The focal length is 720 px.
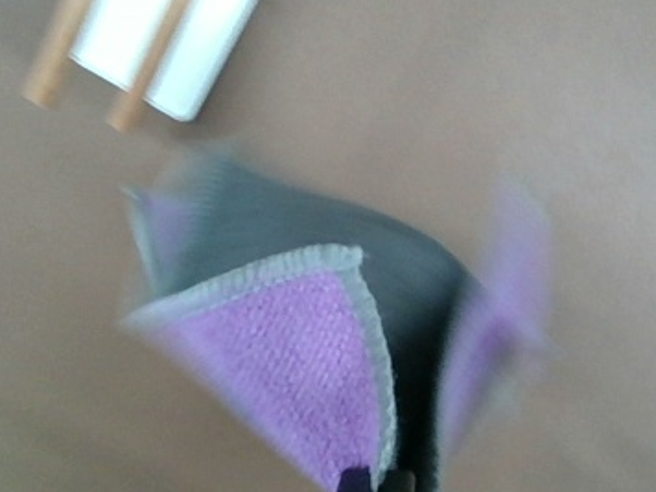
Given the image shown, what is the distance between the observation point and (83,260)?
0.589 m

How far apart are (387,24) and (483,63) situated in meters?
0.077

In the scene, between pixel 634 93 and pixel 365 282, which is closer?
pixel 365 282

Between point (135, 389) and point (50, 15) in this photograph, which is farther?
point (135, 389)

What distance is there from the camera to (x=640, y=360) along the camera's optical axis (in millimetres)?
612

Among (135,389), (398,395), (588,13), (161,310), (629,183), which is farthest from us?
(135,389)

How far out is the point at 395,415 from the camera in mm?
166

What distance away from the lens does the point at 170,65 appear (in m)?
0.529

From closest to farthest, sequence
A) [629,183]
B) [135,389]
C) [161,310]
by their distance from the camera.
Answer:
[161,310] < [629,183] < [135,389]

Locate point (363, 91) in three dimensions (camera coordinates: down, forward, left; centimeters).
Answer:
(-11.6, 54.1, -2.8)

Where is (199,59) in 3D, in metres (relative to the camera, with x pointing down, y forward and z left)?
(-0.132, 0.527, 0.089)

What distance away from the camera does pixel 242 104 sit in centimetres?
54.5

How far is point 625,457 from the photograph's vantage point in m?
0.647

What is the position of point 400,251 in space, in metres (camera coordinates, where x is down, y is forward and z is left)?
(0.002, 0.223, -0.023)

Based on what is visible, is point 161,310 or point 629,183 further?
point 629,183

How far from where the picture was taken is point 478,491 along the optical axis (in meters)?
0.659

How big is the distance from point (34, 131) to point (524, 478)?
0.512 m

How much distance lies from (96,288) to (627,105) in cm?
44.5

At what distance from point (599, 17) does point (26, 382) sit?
1.788ft

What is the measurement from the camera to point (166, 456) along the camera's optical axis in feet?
2.122

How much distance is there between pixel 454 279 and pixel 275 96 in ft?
1.144

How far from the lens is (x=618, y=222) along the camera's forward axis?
0.570 meters

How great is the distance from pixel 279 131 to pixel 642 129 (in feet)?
0.937
